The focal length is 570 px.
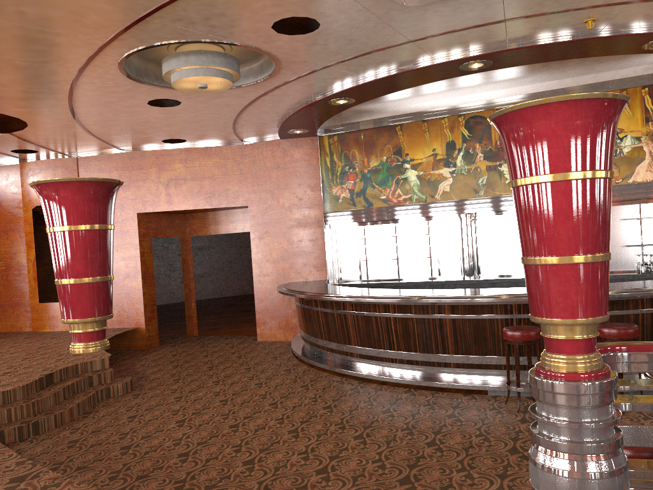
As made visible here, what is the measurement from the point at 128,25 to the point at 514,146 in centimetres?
410

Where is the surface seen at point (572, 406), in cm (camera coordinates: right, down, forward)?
(68, 43, 157)

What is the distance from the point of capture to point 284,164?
32.4ft

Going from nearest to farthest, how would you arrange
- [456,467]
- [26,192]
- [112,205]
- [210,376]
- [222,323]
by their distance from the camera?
1. [112,205]
2. [456,467]
3. [210,376]
4. [26,192]
5. [222,323]

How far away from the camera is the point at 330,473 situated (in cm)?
413

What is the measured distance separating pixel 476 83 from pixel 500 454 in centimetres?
551

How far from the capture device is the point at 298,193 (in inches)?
389

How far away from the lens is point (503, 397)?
5.75 metres

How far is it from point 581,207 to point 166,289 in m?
19.3

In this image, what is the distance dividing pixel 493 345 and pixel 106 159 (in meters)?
7.64

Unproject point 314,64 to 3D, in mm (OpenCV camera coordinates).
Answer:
(-127, -2024, 6089)

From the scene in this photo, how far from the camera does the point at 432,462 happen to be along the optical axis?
420 centimetres

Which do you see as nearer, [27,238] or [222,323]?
[27,238]

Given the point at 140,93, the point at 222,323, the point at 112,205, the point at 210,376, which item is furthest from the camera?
the point at 222,323

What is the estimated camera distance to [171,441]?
5067mm

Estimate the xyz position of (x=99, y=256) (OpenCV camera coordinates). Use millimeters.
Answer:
(-991, 17, 2466)

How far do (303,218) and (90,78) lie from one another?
4565 millimetres

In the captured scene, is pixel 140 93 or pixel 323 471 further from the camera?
pixel 140 93

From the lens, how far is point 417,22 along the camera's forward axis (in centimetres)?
509

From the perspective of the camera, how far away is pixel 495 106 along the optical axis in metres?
8.55

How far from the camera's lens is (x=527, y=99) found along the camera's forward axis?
27.4 feet

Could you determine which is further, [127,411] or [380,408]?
[127,411]

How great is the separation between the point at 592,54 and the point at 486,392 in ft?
12.7
